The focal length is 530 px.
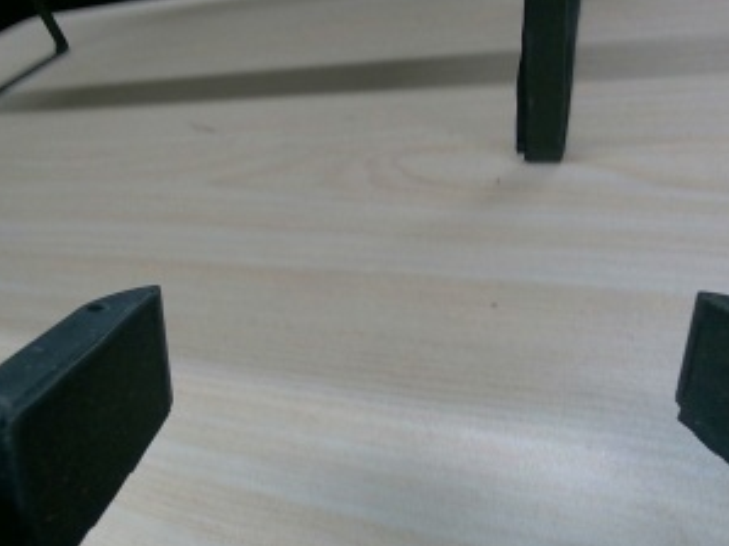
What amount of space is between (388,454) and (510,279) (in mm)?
69

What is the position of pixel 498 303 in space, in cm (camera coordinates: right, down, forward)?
(4.1, 0.9, 16.2)

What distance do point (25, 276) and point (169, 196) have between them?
71 mm

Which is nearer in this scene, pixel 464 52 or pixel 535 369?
pixel 535 369

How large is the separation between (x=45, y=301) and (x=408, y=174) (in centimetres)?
15.8

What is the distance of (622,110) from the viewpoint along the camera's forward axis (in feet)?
0.737

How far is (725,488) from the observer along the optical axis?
4.38 inches

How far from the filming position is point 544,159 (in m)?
0.207

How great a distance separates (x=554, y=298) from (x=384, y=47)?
0.786ft

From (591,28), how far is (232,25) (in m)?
0.296

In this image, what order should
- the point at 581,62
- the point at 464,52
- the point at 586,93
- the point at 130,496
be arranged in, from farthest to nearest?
the point at 464,52
the point at 581,62
the point at 586,93
the point at 130,496

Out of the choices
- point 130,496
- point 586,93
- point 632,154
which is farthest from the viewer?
point 586,93

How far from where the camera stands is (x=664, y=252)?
0.162 metres

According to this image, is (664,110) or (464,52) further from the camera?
(464,52)

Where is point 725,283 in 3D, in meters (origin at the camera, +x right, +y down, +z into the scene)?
(0.103, 0.003, 0.149)

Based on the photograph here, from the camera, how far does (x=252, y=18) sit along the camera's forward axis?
454 millimetres

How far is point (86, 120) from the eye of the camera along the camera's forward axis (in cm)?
36.0

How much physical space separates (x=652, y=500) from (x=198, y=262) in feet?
0.561

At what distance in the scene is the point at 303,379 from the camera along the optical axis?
6.22 inches

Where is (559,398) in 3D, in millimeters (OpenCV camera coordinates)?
(50, 32, 135)

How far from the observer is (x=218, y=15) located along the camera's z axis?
483 mm

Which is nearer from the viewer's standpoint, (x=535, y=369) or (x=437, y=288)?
(x=535, y=369)

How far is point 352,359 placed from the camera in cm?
15.9
